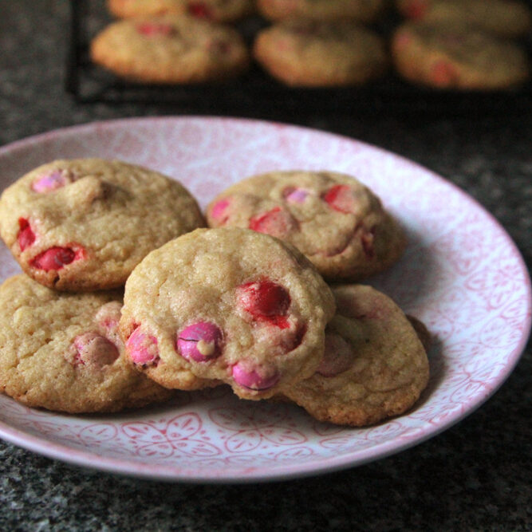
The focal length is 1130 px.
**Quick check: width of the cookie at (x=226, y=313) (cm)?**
About 6.1 cm, judging by the image.

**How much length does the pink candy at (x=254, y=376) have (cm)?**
Around 1.3 cm long.

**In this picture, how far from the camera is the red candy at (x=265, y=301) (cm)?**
That's 33.0 cm.

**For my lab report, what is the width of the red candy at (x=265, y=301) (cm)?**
I'd say 1.7 cm.

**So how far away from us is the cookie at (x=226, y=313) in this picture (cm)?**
About 32.9 cm from the camera.

